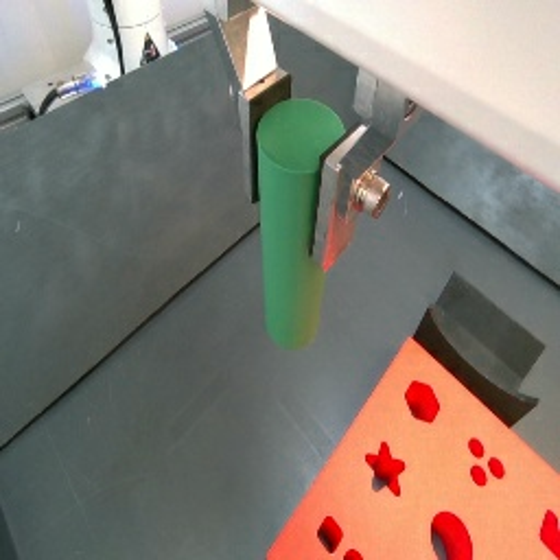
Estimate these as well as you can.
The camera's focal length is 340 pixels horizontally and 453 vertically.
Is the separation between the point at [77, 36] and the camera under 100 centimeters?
Yes.
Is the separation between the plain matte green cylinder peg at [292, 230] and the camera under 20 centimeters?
Yes.
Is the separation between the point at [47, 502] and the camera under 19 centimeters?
No.
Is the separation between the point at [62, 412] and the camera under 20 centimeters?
No.
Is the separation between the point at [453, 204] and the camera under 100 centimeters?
Yes.
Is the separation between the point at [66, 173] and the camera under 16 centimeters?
No.
